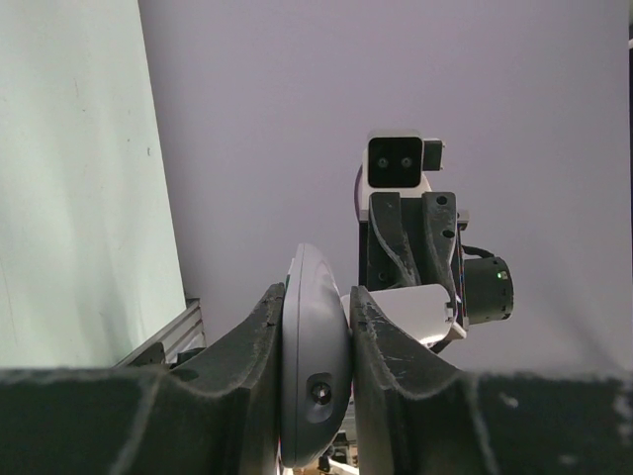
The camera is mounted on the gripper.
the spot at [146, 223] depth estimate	29.4in.
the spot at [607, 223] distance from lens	33.3in.
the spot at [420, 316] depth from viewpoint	7.9in.
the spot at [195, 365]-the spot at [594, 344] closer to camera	The spot at [195, 365].
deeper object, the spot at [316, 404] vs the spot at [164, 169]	The spot at [164, 169].
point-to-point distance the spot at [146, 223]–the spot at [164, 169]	7.5in.
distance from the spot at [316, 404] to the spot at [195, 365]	1.5in.
